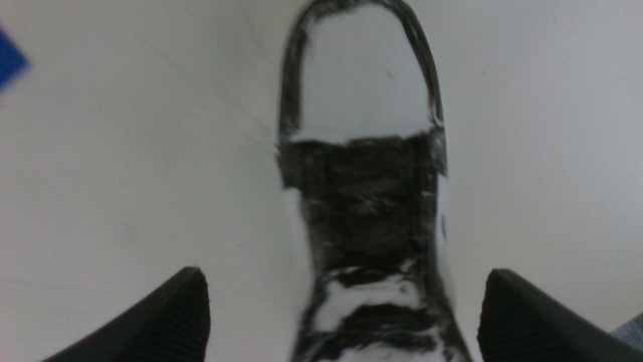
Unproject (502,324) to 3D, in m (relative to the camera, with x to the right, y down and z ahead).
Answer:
(0.042, 0.034, 0.106)

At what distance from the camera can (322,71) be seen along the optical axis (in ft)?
0.371

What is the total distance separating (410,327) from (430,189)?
0.070m

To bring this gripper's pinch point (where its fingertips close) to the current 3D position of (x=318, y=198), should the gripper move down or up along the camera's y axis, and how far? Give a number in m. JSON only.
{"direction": "up", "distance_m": 0.027}

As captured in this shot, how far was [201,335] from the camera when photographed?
0.112 metres

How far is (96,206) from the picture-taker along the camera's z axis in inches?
7.00

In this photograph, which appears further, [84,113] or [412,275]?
[84,113]

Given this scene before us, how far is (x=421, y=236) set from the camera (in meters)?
0.118

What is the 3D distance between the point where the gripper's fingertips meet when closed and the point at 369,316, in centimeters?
0.8

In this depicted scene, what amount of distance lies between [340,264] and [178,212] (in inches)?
3.35

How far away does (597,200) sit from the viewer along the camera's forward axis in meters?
0.173

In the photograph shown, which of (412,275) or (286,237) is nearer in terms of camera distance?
(412,275)

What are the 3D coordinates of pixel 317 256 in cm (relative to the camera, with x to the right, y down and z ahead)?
(-0.1, 2.0, 12.1)

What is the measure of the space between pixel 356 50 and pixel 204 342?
8.1 centimetres

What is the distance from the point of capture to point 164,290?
10.0cm

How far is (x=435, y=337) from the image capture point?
0.394 feet

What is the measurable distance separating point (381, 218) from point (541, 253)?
0.314 feet

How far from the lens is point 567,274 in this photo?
7.10 inches

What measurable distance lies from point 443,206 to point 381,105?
0.257ft

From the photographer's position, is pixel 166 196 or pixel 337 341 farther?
pixel 166 196

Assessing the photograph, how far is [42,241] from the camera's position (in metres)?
0.181

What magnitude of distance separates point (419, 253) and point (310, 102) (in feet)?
0.159

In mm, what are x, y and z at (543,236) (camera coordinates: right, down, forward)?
(86, 22, 178)

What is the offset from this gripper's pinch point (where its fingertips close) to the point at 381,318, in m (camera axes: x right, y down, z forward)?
(0.009, 0.005, 0.001)

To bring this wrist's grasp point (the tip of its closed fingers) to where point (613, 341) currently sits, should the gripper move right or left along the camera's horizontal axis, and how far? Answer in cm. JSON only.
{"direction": "right", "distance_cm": 4.6}
